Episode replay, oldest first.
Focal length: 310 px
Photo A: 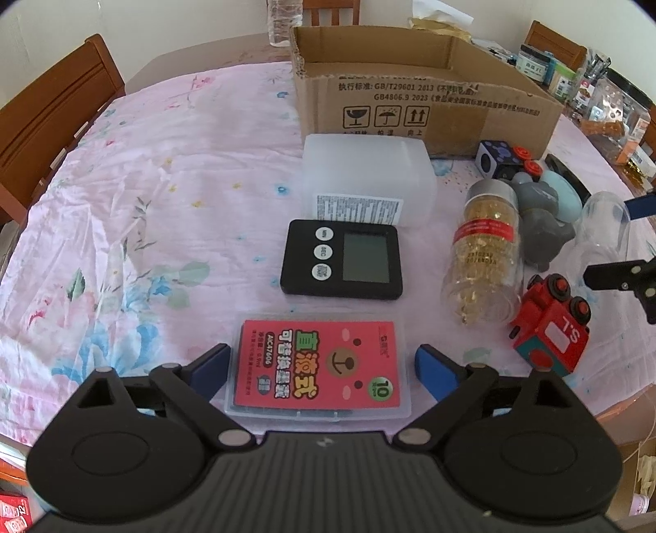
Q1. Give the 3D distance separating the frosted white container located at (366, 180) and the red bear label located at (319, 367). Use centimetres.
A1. 10.6 centimetres

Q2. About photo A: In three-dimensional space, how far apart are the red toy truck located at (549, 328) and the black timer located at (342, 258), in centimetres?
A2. 12.7 centimetres

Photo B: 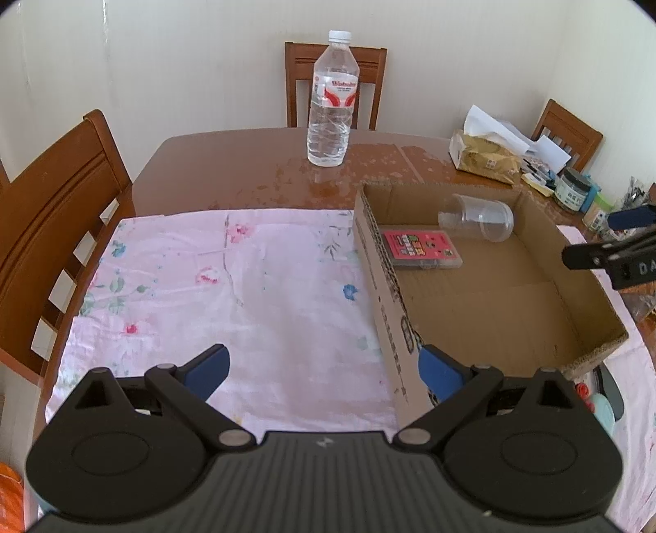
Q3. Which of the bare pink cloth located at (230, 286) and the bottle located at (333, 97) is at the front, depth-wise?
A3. the bare pink cloth

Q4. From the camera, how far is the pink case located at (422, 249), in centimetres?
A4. 31.8 centimetres

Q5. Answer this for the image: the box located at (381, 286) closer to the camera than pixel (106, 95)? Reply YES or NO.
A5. YES

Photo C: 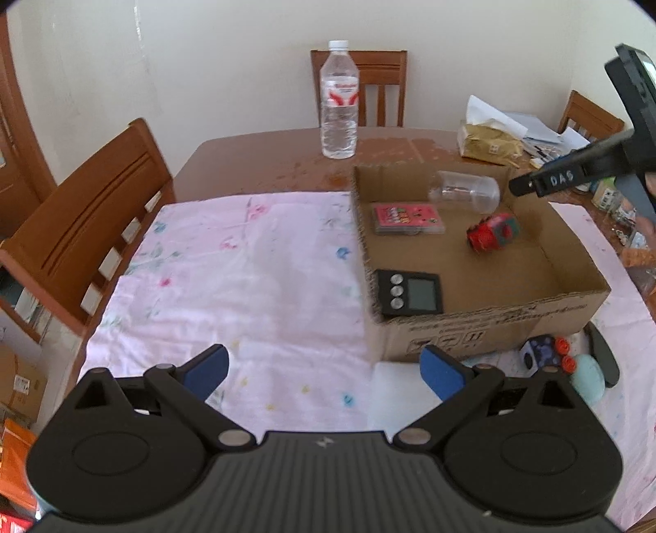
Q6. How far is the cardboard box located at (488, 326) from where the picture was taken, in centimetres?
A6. 21.5 centimetres

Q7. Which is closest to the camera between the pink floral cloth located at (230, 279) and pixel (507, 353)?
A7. pixel (507, 353)

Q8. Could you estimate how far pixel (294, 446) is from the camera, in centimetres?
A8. 5.7 centimetres

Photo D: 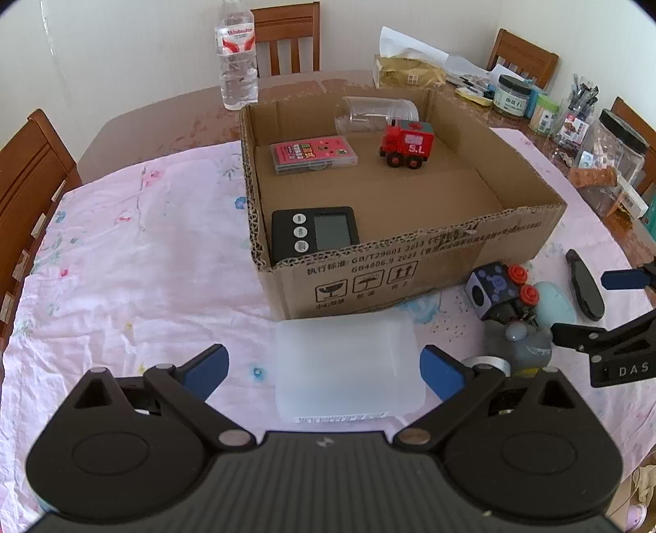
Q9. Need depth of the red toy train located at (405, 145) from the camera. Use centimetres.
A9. 28.9 centimetres

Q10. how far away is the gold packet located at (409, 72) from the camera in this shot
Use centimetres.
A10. 45.2 centimetres

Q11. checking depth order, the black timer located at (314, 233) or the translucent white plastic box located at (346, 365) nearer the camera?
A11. the translucent white plastic box

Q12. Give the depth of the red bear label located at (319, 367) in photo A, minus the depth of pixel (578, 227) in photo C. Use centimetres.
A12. -24.9 centimetres

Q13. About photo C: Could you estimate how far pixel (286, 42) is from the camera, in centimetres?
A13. 96.1 centimetres

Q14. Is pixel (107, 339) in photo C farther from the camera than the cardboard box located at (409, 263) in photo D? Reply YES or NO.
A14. YES

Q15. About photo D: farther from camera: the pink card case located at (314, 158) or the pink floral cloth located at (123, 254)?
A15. the pink card case

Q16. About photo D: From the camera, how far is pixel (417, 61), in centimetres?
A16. 45.2 centimetres

